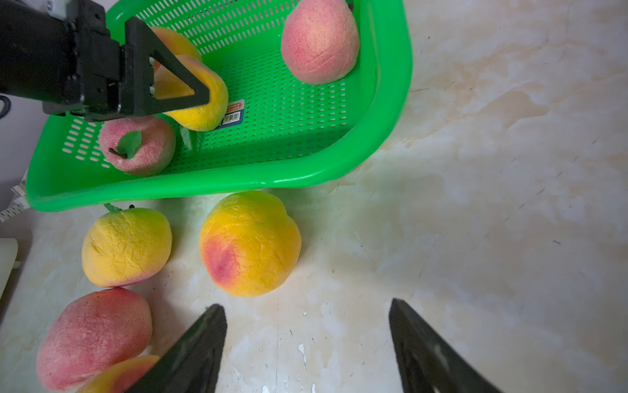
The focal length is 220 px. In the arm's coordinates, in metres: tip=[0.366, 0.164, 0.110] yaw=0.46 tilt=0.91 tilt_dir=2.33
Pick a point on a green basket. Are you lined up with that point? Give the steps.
Green basket: pixel (308, 133)
Where the gripper would land, going straight down: (350, 303)
Offset right in the picture ≈ -0.033 m
Offset up in the picture ≈ 0.157 m
Picture right, in the arm's axes = (cos(yaw), sin(yaw)) = (cos(0.46), sin(0.46)) = (0.896, 0.444)
Picture up, in the arm's axes = (-sin(yaw), cos(yaw)) = (-0.444, 0.896)
Move = offset right × picture right + offset up × picture up = -0.033 × (0.896, 0.444) + 0.157 × (-0.444, 0.896) = (-0.099, 0.126) m
Target = tip + move = (0.366, 0.164) + (-0.099, 0.126) = (0.267, 0.290) m
Length of the move = √((-0.099)² + 0.126²) = 0.160 m
Lined up (within 0.02 m)? 0.160 ≥ 0.02, so no
